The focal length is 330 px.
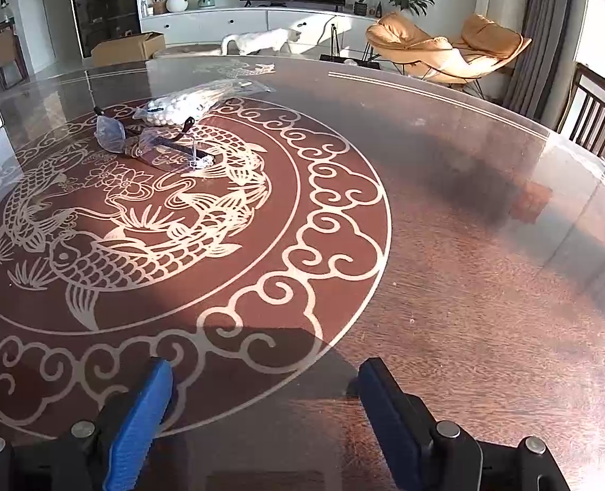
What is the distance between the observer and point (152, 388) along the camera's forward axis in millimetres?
88

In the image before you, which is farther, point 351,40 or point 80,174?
point 351,40

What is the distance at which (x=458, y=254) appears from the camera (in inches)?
6.98

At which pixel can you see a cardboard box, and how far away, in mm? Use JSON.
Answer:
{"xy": [128, 46], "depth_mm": 2101}

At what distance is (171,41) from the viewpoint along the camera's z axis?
2394mm

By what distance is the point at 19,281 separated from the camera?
0.134 m

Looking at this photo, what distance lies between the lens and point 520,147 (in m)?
0.316

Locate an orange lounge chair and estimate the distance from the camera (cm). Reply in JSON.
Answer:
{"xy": [447, 46], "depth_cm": 126.2}

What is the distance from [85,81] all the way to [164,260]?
1.520ft

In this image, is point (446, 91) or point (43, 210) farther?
point (446, 91)

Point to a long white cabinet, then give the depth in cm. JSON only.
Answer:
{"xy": [234, 22], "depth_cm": 225.2}

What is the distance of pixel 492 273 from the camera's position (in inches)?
6.68

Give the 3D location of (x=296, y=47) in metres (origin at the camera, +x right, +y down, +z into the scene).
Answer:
(0.000, -1.659, 2.370)

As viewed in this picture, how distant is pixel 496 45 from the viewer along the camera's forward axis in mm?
1395

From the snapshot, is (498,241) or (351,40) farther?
(351,40)

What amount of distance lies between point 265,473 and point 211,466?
0.019 metres

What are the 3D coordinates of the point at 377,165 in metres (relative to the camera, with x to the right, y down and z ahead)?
(0.056, -0.059, 0.233)

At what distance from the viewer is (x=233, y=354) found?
124 mm

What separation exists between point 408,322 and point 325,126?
7.47 inches

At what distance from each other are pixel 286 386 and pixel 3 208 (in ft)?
0.830
